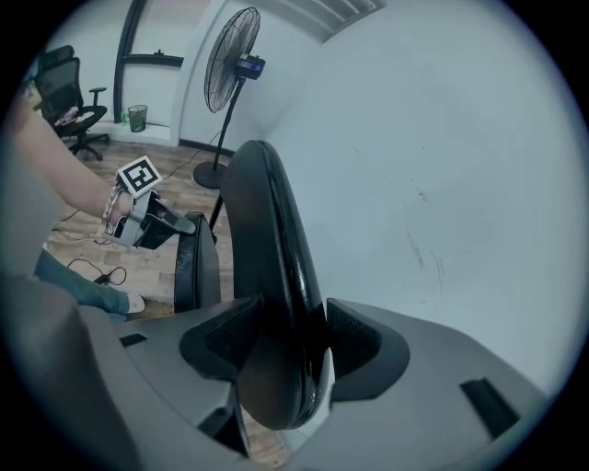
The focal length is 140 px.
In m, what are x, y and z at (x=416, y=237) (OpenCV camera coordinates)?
(0.292, 0.013, 0.264)

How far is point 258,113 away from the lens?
1159 millimetres

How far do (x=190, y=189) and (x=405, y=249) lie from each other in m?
1.528

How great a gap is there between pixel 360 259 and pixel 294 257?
0.359 meters

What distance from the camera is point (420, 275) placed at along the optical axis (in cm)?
24.5

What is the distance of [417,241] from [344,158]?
375mm

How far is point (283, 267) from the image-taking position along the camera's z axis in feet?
0.297

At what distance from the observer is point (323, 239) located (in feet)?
1.698

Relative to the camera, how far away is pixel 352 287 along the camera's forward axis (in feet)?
1.274

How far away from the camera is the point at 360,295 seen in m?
0.363

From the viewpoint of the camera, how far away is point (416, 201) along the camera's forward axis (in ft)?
0.881

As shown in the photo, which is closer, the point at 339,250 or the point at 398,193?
the point at 398,193

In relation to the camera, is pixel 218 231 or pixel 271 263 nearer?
pixel 271 263

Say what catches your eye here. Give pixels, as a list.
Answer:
- seat [199,267]

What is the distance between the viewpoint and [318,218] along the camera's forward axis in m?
0.552

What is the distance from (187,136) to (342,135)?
1720 millimetres

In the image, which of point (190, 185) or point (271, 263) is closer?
point (271, 263)

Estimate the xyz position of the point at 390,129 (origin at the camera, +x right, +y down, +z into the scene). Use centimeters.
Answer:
(30.3, -32.0, 31.8)
